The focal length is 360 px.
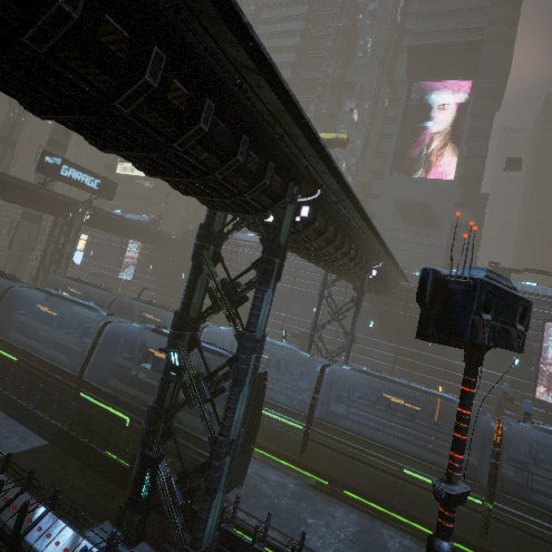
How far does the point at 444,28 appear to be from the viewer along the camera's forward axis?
44431 millimetres

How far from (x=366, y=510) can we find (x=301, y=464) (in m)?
3.71

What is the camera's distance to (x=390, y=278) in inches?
1157

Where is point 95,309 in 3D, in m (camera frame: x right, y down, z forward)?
(-9.40, 1.65, 19.12)

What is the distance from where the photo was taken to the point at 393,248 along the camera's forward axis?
46527 millimetres

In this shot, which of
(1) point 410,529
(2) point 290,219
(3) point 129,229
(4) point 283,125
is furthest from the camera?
(3) point 129,229

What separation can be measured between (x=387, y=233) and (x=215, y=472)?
4166cm

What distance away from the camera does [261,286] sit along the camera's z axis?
1088cm

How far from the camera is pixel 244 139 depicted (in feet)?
24.8

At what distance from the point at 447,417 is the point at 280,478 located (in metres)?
19.7

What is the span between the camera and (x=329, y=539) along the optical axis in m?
15.5

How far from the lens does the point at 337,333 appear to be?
37.0 meters

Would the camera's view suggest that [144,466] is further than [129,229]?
No

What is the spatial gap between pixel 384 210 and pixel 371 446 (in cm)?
3584

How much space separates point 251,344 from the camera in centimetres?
1080

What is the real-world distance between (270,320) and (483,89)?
43350 mm

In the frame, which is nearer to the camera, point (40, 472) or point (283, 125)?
point (283, 125)

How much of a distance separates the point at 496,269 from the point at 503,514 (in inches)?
963

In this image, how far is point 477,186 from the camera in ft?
152

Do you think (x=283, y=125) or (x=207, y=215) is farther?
(x=207, y=215)

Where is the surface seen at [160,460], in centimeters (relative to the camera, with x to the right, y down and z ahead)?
(-348, 547, 1140)

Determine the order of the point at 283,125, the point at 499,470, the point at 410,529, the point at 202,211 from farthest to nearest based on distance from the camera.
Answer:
1. the point at 202,211
2. the point at 410,529
3. the point at 499,470
4. the point at 283,125

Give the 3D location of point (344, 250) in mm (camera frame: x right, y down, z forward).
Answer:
(3098, -1224, 16048)
